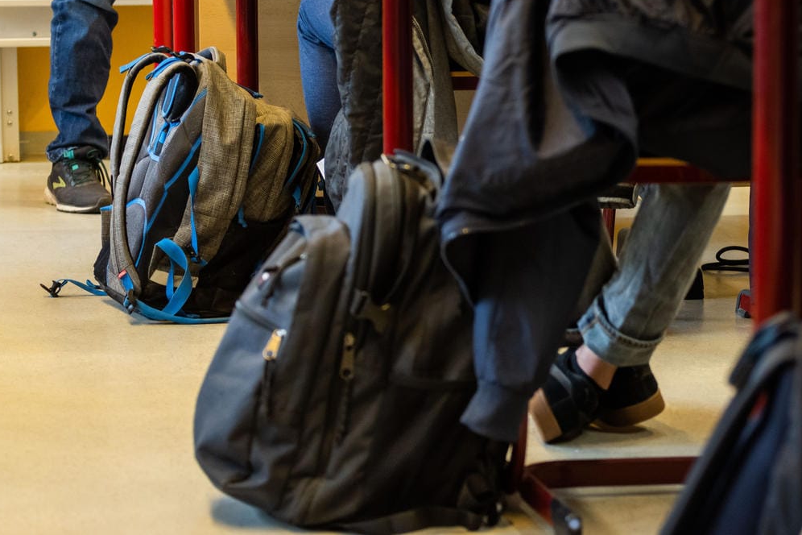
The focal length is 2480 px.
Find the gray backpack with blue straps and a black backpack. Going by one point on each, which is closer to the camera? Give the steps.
Gray backpack with blue straps: pixel (197, 190), depth ~ 415.2 cm
Black backpack: pixel (352, 371), depth ~ 314.8 cm
Comparison: 314.8 < 415.2
Answer: black backpack
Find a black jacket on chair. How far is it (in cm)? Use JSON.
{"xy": [629, 77], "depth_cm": 304.4}
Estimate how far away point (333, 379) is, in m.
3.151
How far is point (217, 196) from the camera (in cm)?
417.0
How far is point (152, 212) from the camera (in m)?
4.128
